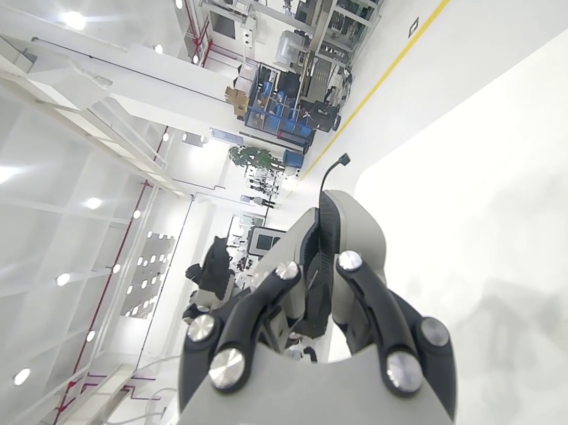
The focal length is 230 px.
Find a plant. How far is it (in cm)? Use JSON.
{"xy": [254, 157], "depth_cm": 604.4}
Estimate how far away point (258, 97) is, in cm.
480.5
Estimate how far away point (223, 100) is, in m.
4.83
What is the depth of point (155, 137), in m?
6.20
